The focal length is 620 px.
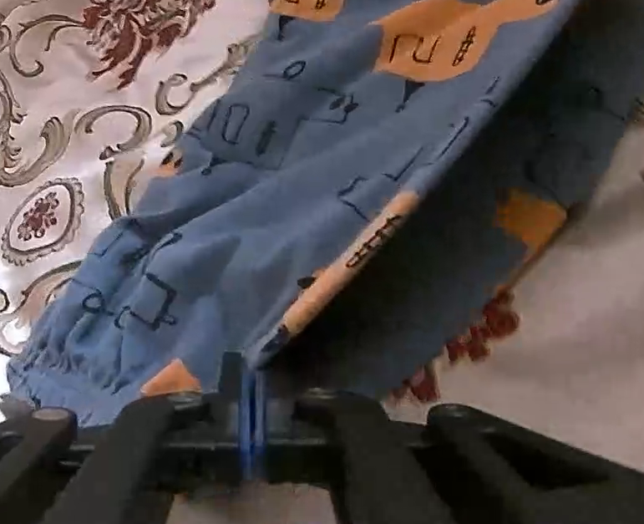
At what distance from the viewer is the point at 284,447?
3.91 inches

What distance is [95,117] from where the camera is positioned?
0.392 m

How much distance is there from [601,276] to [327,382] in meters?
0.087

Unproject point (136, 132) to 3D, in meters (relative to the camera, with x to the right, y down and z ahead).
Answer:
(-0.112, -0.078, 0.359)

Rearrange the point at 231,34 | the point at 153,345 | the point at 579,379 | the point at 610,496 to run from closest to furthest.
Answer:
the point at 610,496 → the point at 579,379 → the point at 153,345 → the point at 231,34

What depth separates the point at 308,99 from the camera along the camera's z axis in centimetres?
24.7

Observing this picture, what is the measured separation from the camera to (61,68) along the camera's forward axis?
46.9 centimetres

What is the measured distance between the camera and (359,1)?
0.263 meters

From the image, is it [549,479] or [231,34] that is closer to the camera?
[549,479]

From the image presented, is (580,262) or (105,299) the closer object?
(580,262)

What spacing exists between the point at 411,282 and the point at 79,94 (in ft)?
1.126

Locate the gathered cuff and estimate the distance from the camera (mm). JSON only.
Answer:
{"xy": [73, 358], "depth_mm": 218}

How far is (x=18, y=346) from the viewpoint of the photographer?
0.904ft

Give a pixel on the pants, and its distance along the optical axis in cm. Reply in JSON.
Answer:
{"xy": [374, 109], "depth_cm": 22.9}

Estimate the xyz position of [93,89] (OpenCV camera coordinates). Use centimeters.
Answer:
(-16.8, -12.8, 42.4)

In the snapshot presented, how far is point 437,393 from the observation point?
17.1 centimetres

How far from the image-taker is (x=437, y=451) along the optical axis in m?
0.091

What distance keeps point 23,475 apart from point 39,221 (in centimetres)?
30.5

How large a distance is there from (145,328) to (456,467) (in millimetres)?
153
